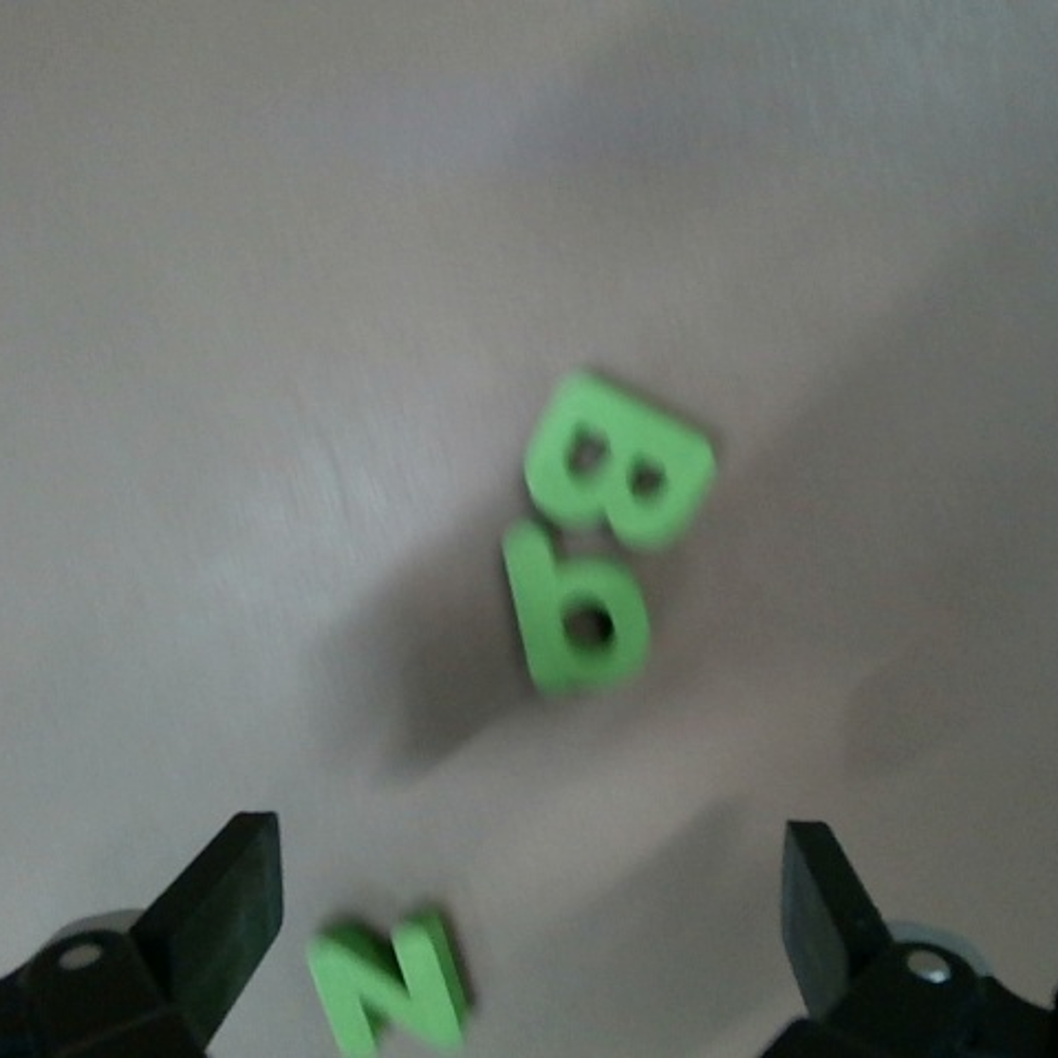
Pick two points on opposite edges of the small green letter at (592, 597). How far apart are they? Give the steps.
Real size ≈ 2.4 cm
Opposite edges: (516, 614), (639, 587)
Size in the image = √((639 - 516)² + (614 - 587)²) = 126 px
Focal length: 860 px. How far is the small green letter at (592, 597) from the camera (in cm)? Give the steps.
Depth = focal length × real size / size in the image = 860 × 2.4 / 126 = 16.4 cm
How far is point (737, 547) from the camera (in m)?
0.167
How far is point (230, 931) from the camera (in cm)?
12.9
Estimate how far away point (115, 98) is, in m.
0.154
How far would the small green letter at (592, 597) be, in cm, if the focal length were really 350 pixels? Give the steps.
Depth = focal length × real size / size in the image = 350 × 2.4 / 126 = 6.7 cm
